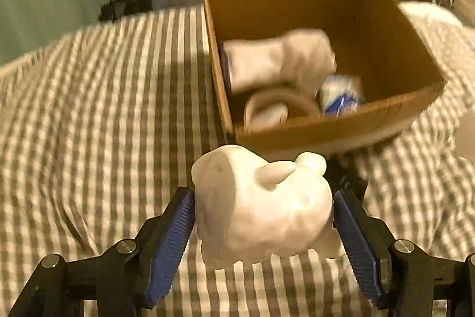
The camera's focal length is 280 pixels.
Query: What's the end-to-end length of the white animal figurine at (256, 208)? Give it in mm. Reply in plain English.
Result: Taking its longest dimension, the white animal figurine at (256, 208) measures about 55mm.
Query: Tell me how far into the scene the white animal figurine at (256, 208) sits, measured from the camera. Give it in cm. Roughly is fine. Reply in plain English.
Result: The depth of the white animal figurine at (256, 208) is 9cm.
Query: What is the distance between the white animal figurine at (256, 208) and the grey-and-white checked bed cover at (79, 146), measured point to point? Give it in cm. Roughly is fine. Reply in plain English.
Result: The distance from the white animal figurine at (256, 208) to the grey-and-white checked bed cover at (79, 146) is 22cm.
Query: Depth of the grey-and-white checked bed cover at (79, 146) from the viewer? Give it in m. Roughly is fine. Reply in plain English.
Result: Looking through the camera, the grey-and-white checked bed cover at (79, 146) is about 0.22m away.
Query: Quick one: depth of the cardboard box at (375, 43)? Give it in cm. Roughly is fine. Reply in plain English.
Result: In camera coordinates, the cardboard box at (375, 43) has a depth of 28cm.
